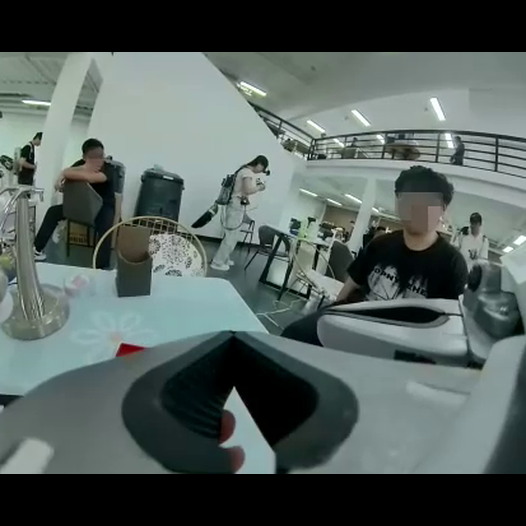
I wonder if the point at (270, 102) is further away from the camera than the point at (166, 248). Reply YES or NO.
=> YES
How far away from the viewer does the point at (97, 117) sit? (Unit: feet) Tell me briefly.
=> Roughly 5.2 feet from the viewpoint.
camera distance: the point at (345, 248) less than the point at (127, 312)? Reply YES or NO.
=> NO
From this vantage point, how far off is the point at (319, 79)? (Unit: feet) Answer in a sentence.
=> That's 12.4 feet.
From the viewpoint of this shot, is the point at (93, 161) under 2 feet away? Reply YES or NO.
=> NO
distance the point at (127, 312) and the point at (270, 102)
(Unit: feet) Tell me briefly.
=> 20.6 feet
